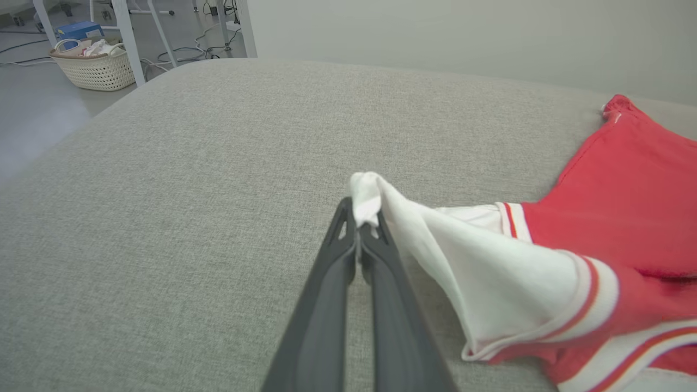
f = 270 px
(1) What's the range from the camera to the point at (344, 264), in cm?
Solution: 7.4 centimeters.
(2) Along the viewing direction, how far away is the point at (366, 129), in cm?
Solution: Estimated at 25.6 centimeters.
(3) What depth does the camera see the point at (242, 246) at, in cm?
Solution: About 17.1 centimeters.
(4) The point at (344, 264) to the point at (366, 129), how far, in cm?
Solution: It's about 19.9 centimeters.
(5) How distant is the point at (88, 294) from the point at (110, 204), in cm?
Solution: That's roughly 7.0 centimeters.
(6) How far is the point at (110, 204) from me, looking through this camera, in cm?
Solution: It's roughly 19.2 centimeters from the lens.
